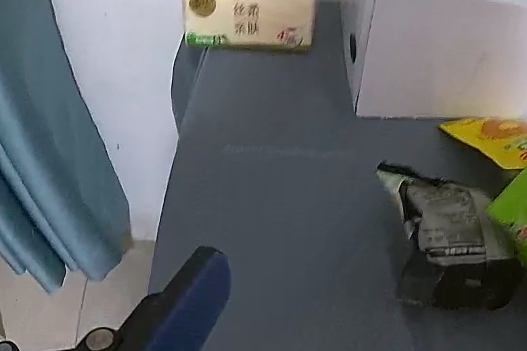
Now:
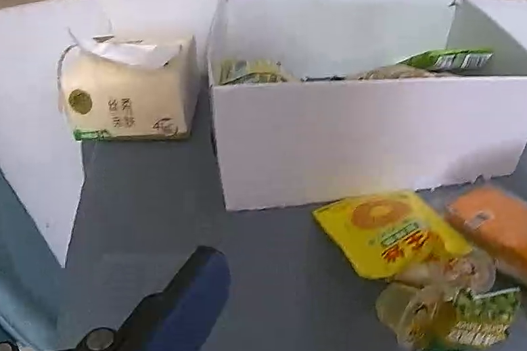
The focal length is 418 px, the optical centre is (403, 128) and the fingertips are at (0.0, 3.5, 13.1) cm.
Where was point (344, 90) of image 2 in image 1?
[490, 7]
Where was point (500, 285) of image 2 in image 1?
out of view
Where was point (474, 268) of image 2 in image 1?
out of view
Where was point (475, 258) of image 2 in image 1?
out of view
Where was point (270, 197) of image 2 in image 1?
[403, 106]
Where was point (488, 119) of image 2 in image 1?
out of view
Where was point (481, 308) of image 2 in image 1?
out of view
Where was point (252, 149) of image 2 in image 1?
[400, 53]
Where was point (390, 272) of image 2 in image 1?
out of view
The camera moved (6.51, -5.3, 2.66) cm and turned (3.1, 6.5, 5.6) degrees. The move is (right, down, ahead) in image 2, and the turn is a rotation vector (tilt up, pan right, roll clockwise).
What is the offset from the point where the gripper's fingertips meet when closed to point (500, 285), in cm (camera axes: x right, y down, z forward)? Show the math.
Match in image 1: out of view, so can't triangulate
Estimated depth ≈ 29.3 cm
Right of the camera ≈ 7.3 cm
Down from the camera ≈ 11.8 cm
From the fingertips = (right, down, depth) - fingertips = (7.3, 11.8, 29.3) - (0.0, 3.5, 13.1) = (7.3, 8.3, 16.2) cm
Between the fingers? no
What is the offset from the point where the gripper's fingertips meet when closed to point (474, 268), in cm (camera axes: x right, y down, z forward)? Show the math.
Match in image 1: out of view, so can't triangulate
Estimated depth ≈ 28.1 cm
Right of the camera ≈ 5.0 cm
Down from the camera ≈ 9.9 cm
From the fingertips = (right, down, depth) - fingertips = (5.0, 9.9, 28.1) - (0.0, 3.5, 13.1) = (5.0, 6.4, 15.0) cm
Between the fingers? no
